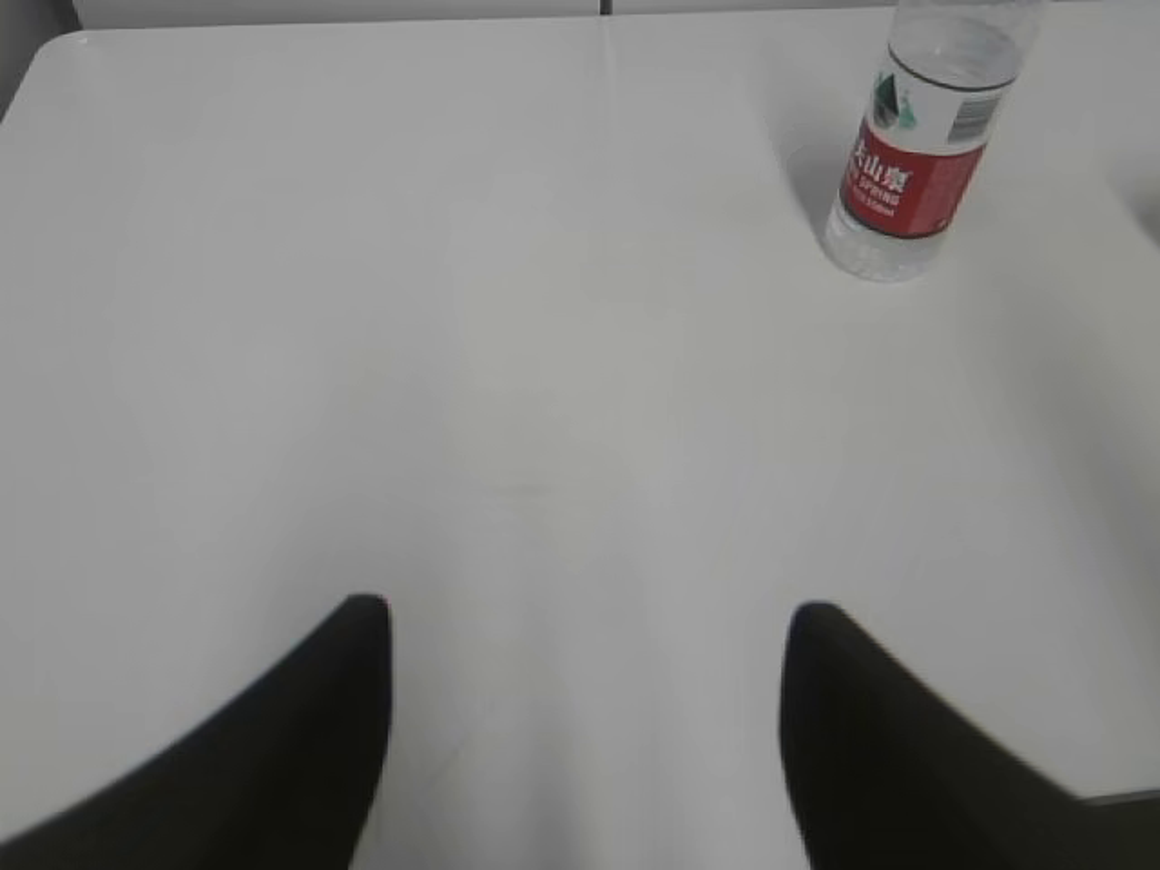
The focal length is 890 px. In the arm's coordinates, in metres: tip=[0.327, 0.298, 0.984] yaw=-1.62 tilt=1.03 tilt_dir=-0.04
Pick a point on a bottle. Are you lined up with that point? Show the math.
Bottle: pixel (918, 153)
Spot straight below the gripper: below the image
Offset right in the image ≈ 0.150 m
Offset up in the image ≈ 0.304 m
Image right, in the arm's axes = (cos(yaw), sin(yaw)) = (cos(-1.62), sin(-1.62)) = (-0.049, -0.999)
Image up, in the arm's axes = (-sin(yaw), cos(yaw)) = (0.999, -0.049)
Move = offset right × image right + offset up × image up = 0.150 × (-0.049, -0.999) + 0.304 × (0.999, -0.049) = (0.296, -0.165) m
Goal = tip + move = (0.327, 0.298) + (0.296, -0.165) = (0.623, 0.133) m
Length of the move = √(0.296² + (-0.165)²) = 0.339 m
Lined up (within 0.02 m)? 0.339 ≥ 0.02, so no
